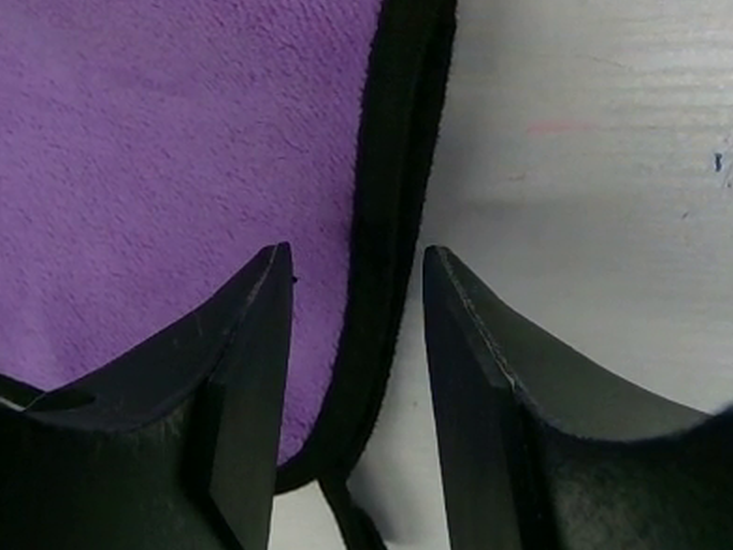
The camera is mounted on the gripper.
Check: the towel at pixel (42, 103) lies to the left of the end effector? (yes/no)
Yes.
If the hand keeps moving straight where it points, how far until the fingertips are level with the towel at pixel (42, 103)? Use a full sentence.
Looking down the gripper's axis, the fingertips are behind the towel at pixel (42, 103) by 1.8 in.
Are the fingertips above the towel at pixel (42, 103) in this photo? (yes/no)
No.
